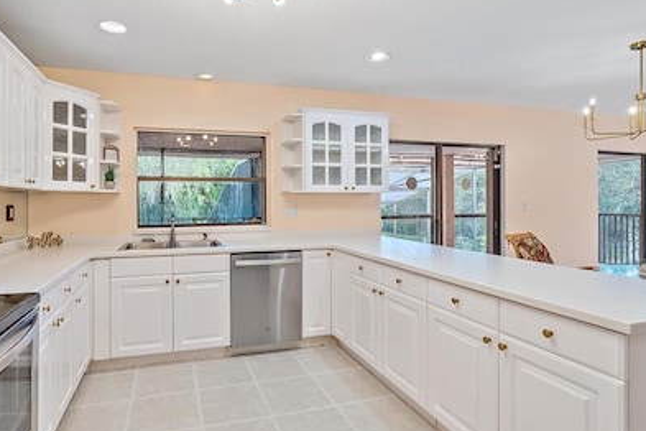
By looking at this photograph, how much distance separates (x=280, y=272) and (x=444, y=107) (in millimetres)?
2860

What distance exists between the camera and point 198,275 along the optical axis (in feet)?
9.65

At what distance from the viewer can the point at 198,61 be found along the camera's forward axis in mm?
3084

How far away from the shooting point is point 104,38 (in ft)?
8.40

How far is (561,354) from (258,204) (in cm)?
285

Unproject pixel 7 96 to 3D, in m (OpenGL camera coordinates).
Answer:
(-1.83, 0.69, -2.05)

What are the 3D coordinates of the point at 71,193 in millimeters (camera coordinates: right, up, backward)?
(-2167, 194, -3143)

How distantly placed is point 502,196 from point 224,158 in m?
3.35

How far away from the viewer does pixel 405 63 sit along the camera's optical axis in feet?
11.1

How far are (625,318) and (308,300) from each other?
88.3 inches

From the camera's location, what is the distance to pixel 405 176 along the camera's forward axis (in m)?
4.76

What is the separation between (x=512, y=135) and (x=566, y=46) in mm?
2008

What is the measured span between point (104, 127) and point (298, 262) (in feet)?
6.68

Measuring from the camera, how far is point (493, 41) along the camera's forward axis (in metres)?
3.01

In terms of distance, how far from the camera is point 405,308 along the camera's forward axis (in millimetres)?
2465

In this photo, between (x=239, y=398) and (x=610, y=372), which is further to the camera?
(x=239, y=398)

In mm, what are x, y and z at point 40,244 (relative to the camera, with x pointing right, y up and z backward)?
(-2291, -230, -2940)

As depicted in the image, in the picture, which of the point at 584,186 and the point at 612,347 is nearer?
the point at 612,347

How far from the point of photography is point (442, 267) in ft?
7.52

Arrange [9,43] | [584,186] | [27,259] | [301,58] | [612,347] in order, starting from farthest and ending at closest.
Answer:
[584,186]
[301,58]
[27,259]
[9,43]
[612,347]

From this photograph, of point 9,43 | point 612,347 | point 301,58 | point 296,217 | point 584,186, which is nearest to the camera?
point 612,347

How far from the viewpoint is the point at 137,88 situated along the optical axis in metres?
3.34

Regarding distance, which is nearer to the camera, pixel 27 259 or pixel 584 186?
pixel 27 259
